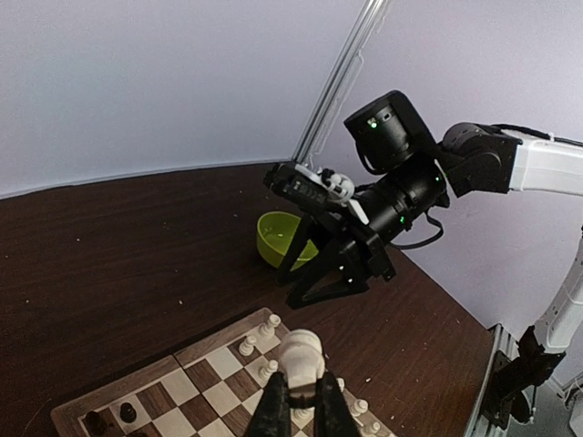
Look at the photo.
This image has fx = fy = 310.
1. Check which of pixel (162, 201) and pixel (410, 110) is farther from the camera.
pixel (162, 201)
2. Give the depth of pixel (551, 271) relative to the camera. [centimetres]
53.6 centimeters
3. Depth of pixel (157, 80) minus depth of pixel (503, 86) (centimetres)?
-7.5 centimeters
